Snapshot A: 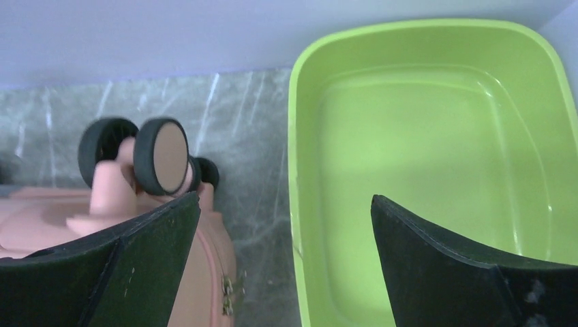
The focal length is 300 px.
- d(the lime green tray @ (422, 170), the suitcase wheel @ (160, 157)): 29.9 cm.
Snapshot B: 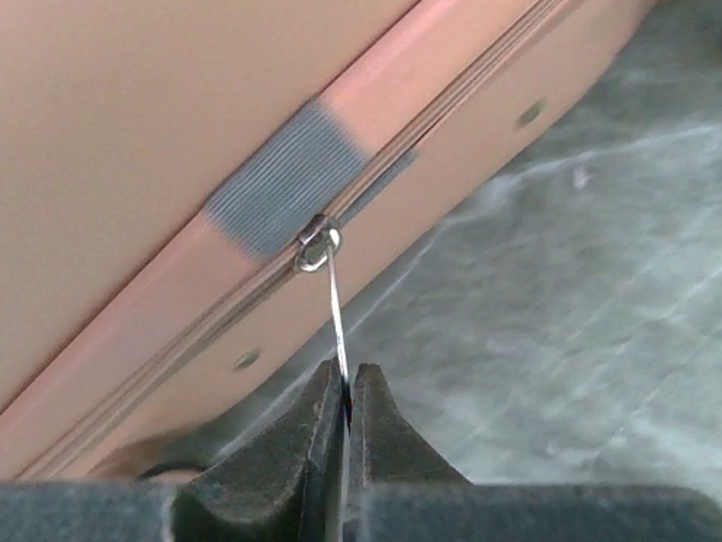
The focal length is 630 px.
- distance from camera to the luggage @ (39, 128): 10.5 cm.
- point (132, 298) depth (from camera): 13.2 cm.
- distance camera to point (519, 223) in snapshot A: 33.9 cm.
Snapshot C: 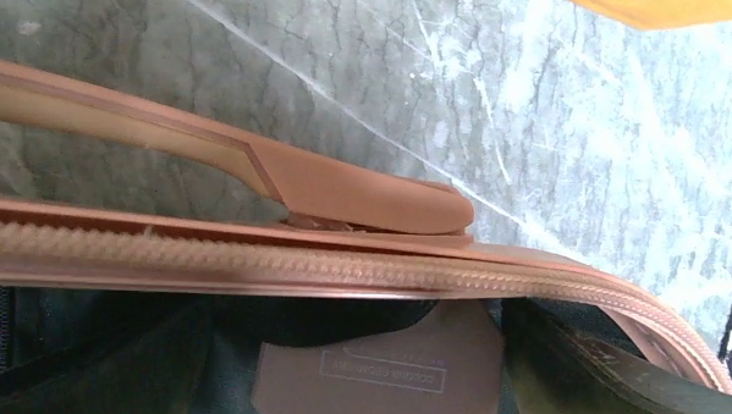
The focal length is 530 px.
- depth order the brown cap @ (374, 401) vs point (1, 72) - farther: The brown cap @ (374, 401).
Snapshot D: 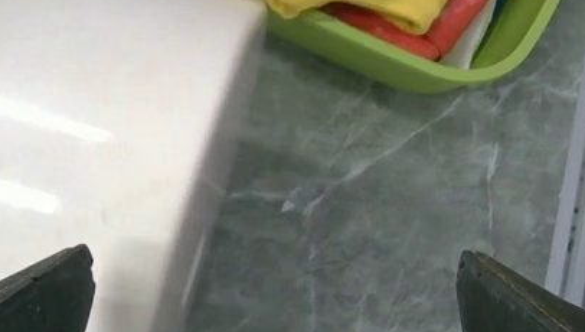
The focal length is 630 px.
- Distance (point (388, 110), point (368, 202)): 7.5 cm.
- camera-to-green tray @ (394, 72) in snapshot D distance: 42.3 cm.
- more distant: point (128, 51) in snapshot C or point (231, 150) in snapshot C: Point (128, 51) in snapshot C.
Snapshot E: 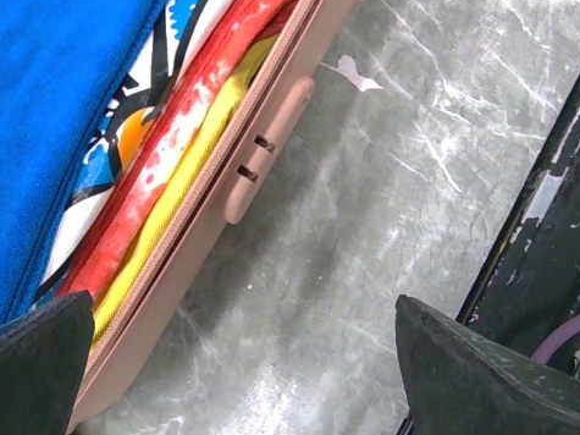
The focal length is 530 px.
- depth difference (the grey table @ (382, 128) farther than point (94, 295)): 7.3 cm.
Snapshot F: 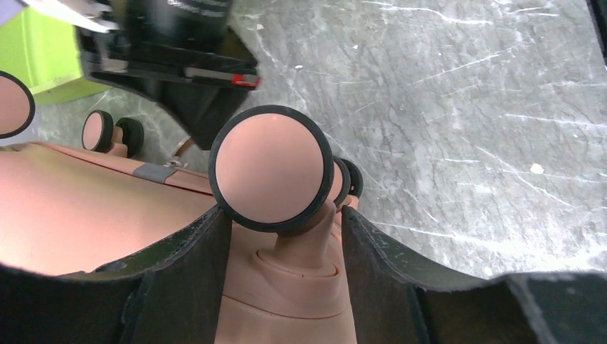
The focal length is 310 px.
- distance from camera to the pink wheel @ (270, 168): 12.9 cm.
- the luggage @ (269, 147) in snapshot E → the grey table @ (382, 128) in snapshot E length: 10.7 cm.
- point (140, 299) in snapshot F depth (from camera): 5.8 cm.
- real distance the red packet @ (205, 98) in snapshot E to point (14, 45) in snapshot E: 10.3 cm.
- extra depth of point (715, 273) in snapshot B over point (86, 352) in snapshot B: 7.9 cm.
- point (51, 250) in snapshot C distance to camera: 6.5 cm.
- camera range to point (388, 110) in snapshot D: 47.3 cm.
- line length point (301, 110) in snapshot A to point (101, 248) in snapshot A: 26.1 cm.
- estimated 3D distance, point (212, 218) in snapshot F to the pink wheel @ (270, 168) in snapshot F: 3.1 cm.
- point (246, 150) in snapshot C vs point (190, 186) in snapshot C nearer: Point (246, 150) in snapshot C.
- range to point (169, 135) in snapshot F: 39.6 cm.
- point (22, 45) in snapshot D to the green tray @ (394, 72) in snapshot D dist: 29.4 cm.
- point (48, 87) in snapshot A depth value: 40.7 cm.
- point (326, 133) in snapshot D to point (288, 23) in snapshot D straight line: 8.6 cm.
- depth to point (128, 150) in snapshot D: 15.7 cm.
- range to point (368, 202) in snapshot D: 44.8 cm.
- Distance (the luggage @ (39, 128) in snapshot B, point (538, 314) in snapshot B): 17.9 cm.
